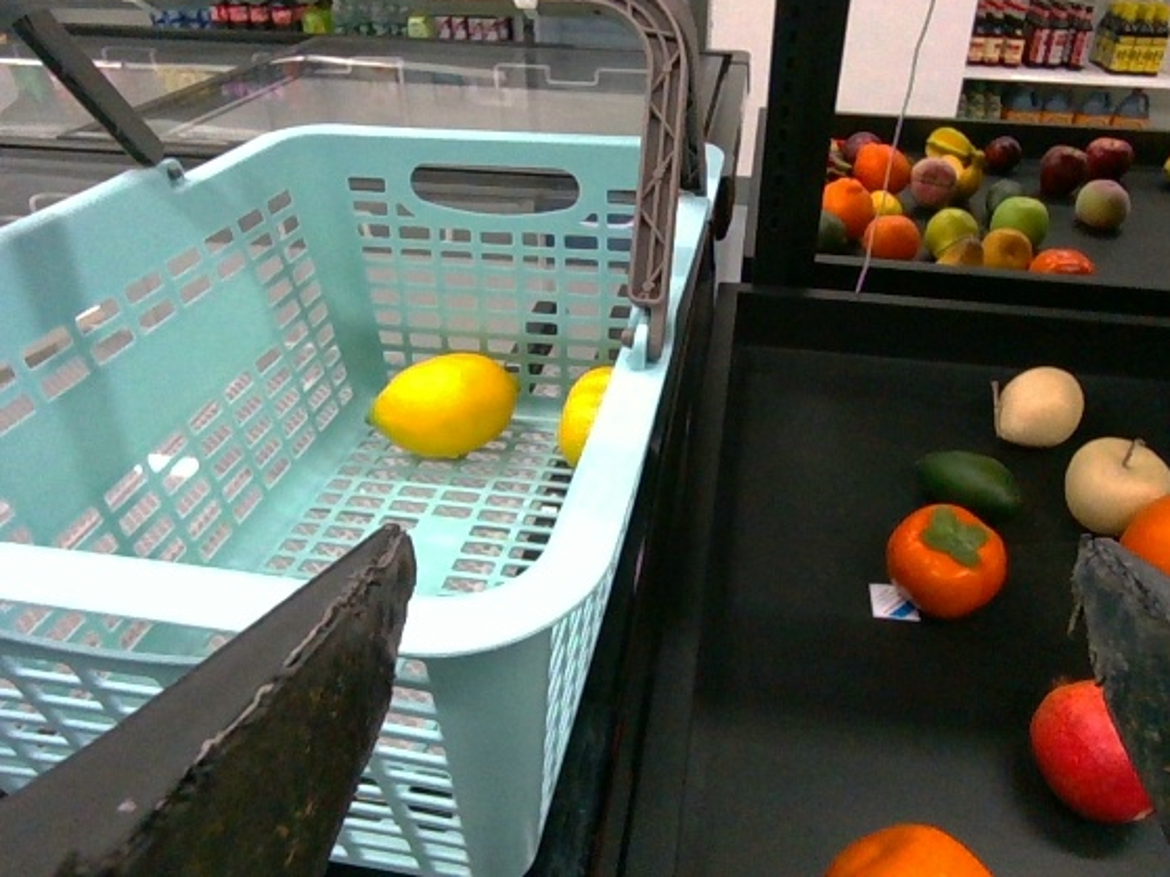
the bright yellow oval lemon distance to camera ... 19.5 in
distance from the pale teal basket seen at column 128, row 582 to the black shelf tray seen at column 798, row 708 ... 18.4 in
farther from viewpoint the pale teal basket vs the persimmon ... The persimmon
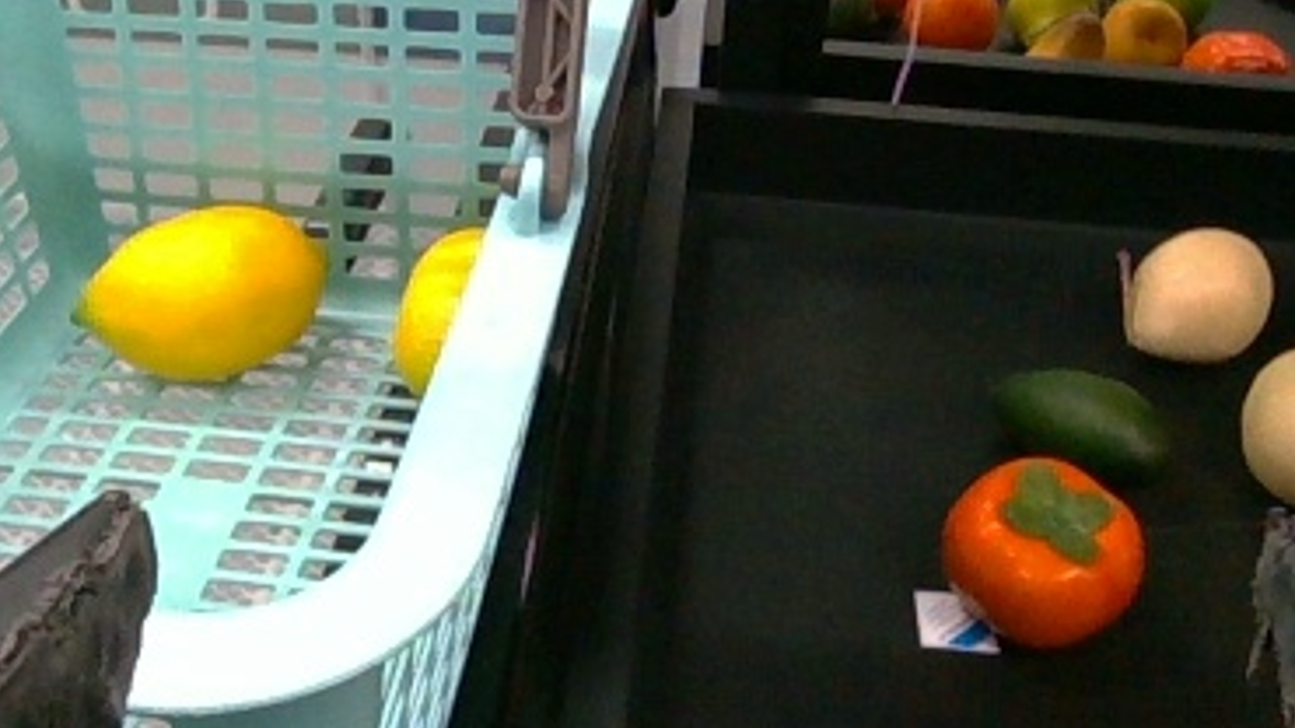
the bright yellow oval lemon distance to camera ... 19.5 in
